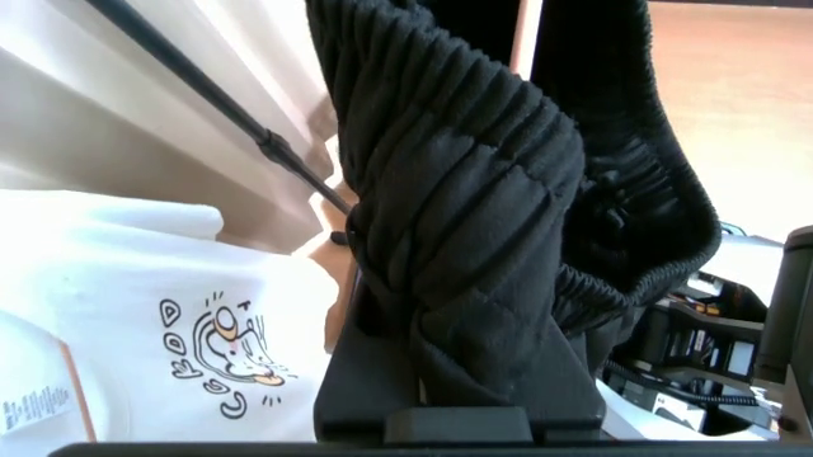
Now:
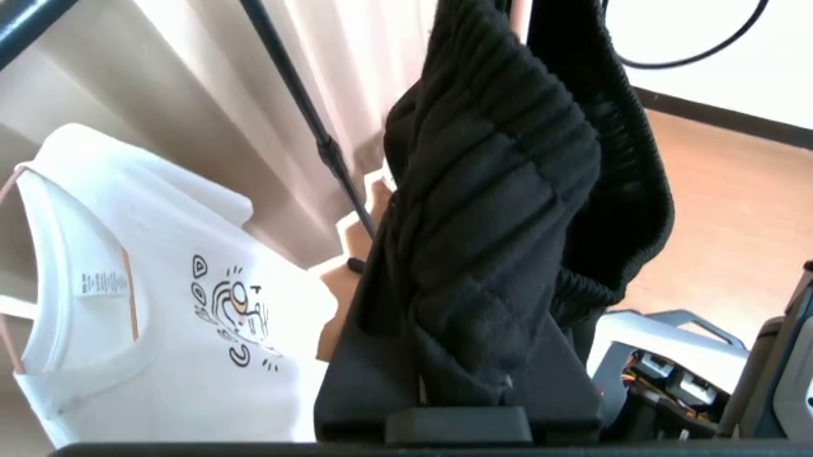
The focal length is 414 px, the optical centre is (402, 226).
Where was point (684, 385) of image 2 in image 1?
[691, 283]
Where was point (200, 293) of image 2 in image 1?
[176, 343]
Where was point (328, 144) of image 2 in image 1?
[269, 140]
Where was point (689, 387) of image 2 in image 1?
[696, 284]
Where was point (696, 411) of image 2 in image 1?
[705, 304]
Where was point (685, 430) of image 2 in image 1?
[701, 331]
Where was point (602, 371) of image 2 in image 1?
hidden
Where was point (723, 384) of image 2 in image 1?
[729, 274]
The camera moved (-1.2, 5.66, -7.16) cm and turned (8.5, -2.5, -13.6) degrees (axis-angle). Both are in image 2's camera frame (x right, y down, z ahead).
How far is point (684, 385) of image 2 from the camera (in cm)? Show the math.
Same point in image 1: (691, 283)
Lens distortion: small
Without the rotation = (691, 283) rotated by (-8.5, 2.5, 13.6) degrees = (702, 425)
Parallax in y = 425 - 385 = 40 px
Pixels from centre = 425 - 226 = 199 px
Depth = (focal length * move down - pixels from centre * move ahead) / parallax = (414 * 5.66 - 199 * (-7.16)) / 40 = (2343.24 - (-1424.84)) / 40 = 3768.08 / 40 = 94.2 cm
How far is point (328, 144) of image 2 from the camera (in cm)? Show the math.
Same point in image 1: (269, 140)
Lens distortion: small
Without the rotation = (269, 140) rotated by (-8.5, 2.5, 13.6) degrees = (307, 177)
Parallax in y = 177 - 144 = 33 px
Pixels from centre = 177 - 226 = -49 px
Depth = (focal length * move down - pixels from centre * move ahead) / parallax = (414 * 5.66 - (-49) * (-7.16)) / 33 = (2343.24 - 350.84) / 33 = 1992.4 / 33 = 60.4 cm
